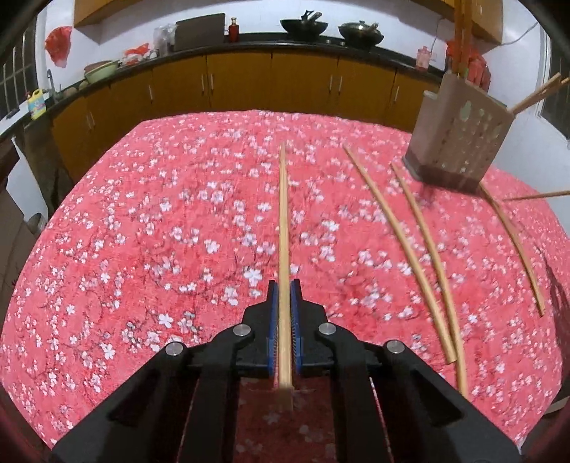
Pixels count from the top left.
Operator: camera to pixel x=120, y=193 distance pls
[cm] No need to be exact.
Robot: 19
Operator: What's the range from the camera to pixel x=349, y=350 in cm? No need to be exact.
Robot: 7
Operator: Figure out whether pixel x=168, y=68 or pixel x=333, y=280 is nearer the camera.
Robot: pixel x=333, y=280
Operator: Who is nearer to the camera, pixel x=228, y=117 or pixel x=419, y=220?
Robot: pixel x=419, y=220
